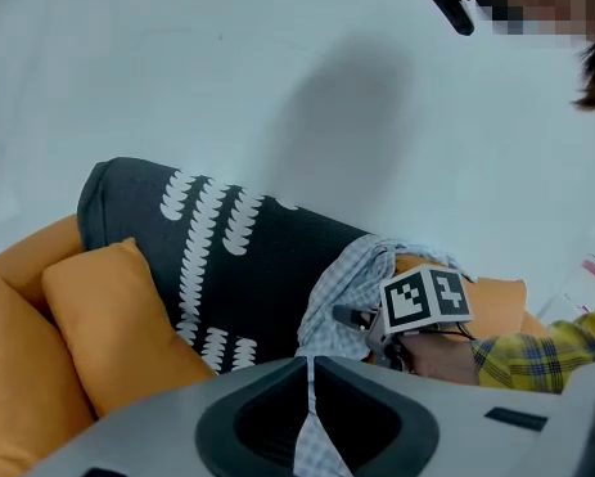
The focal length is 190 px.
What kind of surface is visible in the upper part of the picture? A smooth, plain, pale surface that appears to be a floor is visible there.
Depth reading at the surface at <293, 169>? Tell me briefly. Close to 353 millimetres.
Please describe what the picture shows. The picture shows orange cushioned seating partly covered by a dark fabric with white markings, with a checked cloth beside it, a person's hand in a yellow plaid sleeve holding a device bearing black-and-white square markers, and black gripper jaws in the foreground.
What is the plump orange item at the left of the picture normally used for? It appears to be a cushion, which is normally used for resting or leaning against comfortably.
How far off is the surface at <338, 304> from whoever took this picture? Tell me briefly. Roughly 306 millimetres.
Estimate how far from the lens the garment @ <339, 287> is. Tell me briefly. The garment @ <339, 287> sits about 315 millimetres away.
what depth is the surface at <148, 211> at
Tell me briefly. 305 millimetres.
